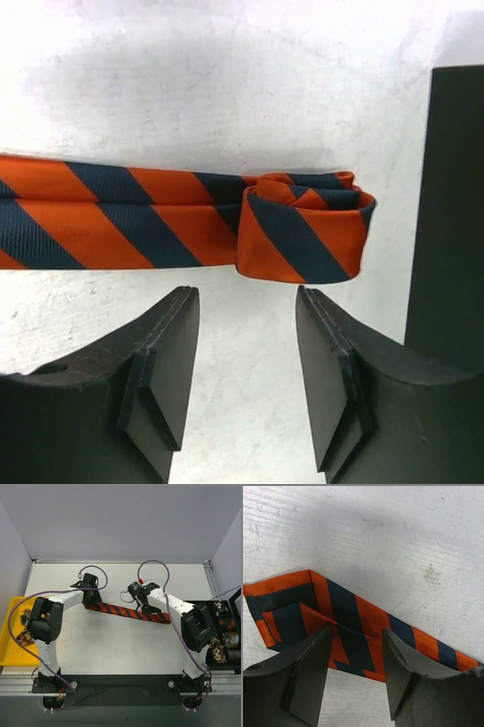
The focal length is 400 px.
Work out how far left or right the small coil at column 305, row 230 is from the claw. I need it in millimetres. Answer in JSON. Positive means right.
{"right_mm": 29}
How far does the hand have to reach forward to get level with the small coil at column 305, row 230, in millimetres? Answer in JSON.
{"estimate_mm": 38}
